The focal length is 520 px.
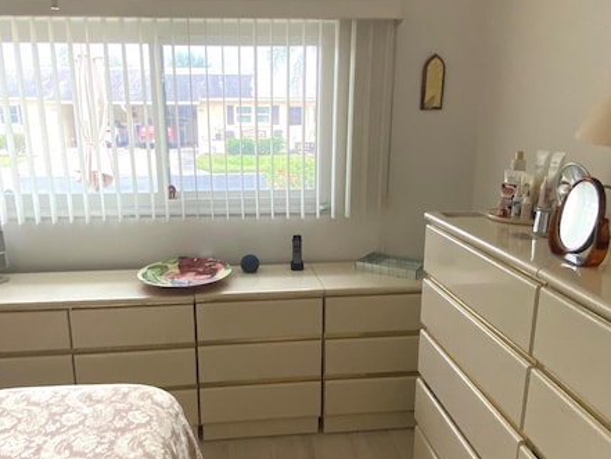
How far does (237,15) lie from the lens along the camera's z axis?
7.46ft

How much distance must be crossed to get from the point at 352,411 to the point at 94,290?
127cm

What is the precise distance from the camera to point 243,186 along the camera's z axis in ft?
8.20

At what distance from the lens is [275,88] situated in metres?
2.41

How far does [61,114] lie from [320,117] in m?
1.16

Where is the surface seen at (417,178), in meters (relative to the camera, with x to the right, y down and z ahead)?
(0.55, -0.25, 2.64)

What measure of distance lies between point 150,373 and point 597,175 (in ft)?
6.12

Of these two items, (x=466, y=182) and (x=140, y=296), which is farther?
(x=466, y=182)

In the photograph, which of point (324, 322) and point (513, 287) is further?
point (324, 322)

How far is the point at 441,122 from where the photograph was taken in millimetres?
2603

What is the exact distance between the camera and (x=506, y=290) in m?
1.34

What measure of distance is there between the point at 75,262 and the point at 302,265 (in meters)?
1.10

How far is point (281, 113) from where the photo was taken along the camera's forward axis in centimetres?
244

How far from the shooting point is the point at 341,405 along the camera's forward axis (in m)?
2.35

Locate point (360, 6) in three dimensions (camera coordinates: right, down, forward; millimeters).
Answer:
(232, -944, 2297)

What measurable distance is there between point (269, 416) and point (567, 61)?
1851mm

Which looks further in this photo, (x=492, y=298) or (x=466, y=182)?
(x=466, y=182)

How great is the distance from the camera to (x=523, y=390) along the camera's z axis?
126 cm

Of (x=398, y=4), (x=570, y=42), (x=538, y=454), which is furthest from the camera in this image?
(x=398, y=4)

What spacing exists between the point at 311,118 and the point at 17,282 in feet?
5.02

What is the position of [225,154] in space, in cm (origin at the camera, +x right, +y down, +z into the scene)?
(-38, -35, 246)

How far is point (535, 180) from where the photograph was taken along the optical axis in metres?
1.74

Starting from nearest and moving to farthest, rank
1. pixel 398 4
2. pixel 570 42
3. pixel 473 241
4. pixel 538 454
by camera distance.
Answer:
pixel 538 454 → pixel 473 241 → pixel 570 42 → pixel 398 4
